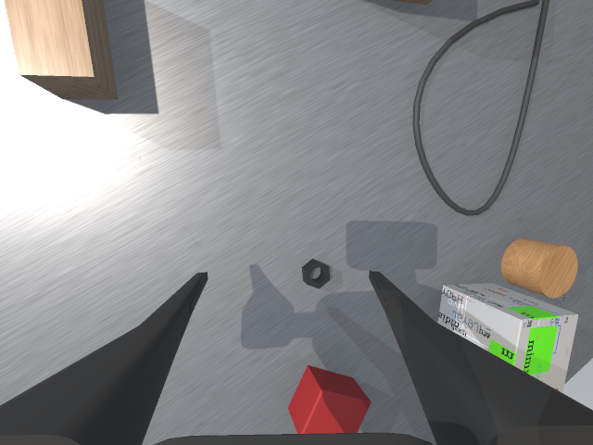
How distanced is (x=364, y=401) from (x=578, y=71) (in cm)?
37.2

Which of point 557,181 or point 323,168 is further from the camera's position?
point 557,181

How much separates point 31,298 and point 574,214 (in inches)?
19.26

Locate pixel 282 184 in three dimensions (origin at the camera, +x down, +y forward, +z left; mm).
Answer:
(-29, 222, 10)

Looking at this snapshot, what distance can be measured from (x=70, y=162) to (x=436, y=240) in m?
0.287

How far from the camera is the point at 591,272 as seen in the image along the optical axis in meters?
0.348

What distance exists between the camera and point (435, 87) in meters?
0.250

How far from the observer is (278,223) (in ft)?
0.741

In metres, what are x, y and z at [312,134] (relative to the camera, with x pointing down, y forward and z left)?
(-0.066, 0.224, -0.012)

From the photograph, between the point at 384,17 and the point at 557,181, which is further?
the point at 557,181

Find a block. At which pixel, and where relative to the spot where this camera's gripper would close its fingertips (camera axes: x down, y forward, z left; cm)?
(327, 403), offset (10.9, 7.0, -2.7)

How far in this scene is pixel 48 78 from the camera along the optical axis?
0.458 feet

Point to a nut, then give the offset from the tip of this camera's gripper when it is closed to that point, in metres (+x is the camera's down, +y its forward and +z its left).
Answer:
[321,277], offset (0.017, 0.086, -0.024)

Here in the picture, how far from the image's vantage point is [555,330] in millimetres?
227

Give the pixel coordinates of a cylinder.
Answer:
(539,267)

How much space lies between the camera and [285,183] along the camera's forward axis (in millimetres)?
223

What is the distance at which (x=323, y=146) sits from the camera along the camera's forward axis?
0.747ft

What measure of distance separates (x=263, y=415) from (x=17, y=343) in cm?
18.0

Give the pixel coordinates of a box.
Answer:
(512,328)

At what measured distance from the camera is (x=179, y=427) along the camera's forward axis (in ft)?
0.739
